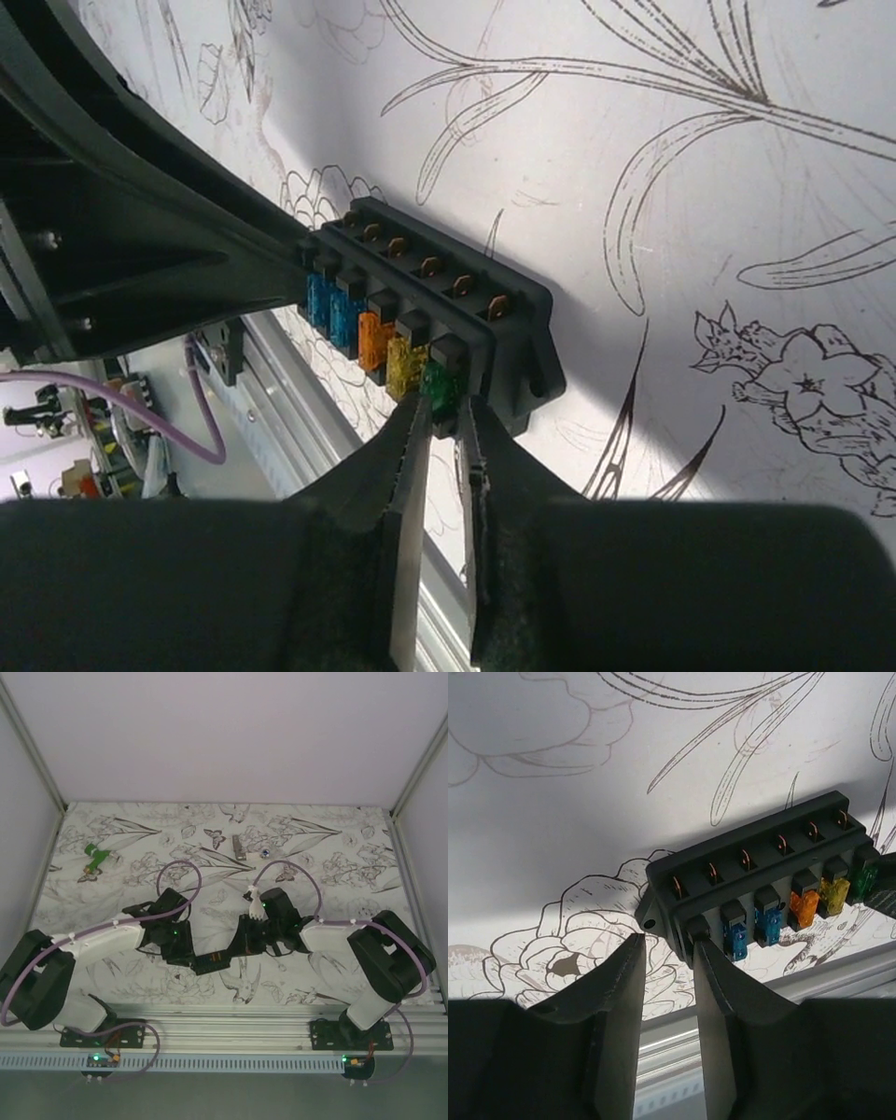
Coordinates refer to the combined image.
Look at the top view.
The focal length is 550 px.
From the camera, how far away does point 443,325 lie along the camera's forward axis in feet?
0.481

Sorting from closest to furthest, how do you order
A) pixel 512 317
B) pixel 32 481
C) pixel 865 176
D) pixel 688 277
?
pixel 865 176 → pixel 688 277 → pixel 512 317 → pixel 32 481

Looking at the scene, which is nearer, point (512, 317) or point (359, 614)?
point (359, 614)

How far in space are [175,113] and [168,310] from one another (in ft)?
0.834

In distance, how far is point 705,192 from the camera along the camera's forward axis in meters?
0.113

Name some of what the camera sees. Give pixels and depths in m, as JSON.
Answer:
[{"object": "fuse box", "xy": [420, 302], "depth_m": 0.156}]

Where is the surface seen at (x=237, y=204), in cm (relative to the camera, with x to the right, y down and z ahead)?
(-7.7, -4.8, 19.7)

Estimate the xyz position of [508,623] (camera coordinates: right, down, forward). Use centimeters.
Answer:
(0.6, 3.1, 6.0)

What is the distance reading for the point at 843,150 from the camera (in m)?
0.093

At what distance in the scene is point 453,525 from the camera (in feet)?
0.759

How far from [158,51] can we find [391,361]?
32.8 cm

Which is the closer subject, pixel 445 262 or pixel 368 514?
pixel 368 514

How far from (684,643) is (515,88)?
13.9 cm

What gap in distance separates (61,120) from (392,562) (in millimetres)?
136

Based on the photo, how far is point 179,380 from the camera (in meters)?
0.570

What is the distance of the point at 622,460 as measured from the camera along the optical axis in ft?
0.492

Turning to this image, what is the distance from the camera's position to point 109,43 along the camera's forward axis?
0.448 m

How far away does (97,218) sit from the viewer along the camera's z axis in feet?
0.511
